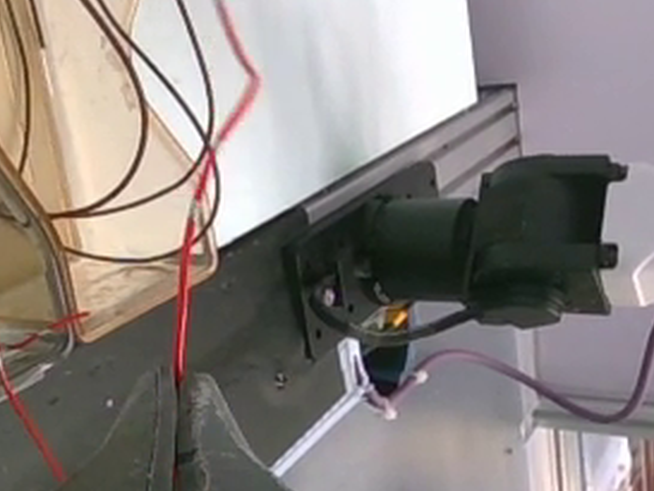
Work out which of point x=463, y=291 and point x=516, y=58 is closer to the camera.
Answer: point x=463, y=291
Work out how far point x=401, y=3 is from the camera's viewpoint. Report lengths in centimetres. Round it. Digits only.
Answer: 66
Next: point x=89, y=176 or point x=537, y=8, which is closer to the camera?
Answer: point x=89, y=176
Is the distance from the camera to point x=485, y=370 greater than the distance to point x=585, y=247? Reply YES or NO.
Answer: YES
What's the length of the vector from point x=485, y=370 to point x=463, y=291 (centimetres)? Round it. Digits only.
Answer: 27
Quick check: how far is point x=516, y=58 from point x=401, y=3 (centimetres)? Round it. Digits only.
Answer: 22
Based on this photo, what's the distance between point x=585, y=247 and point x=89, y=176 (centimetres)? Round it. Digits only.
Answer: 26
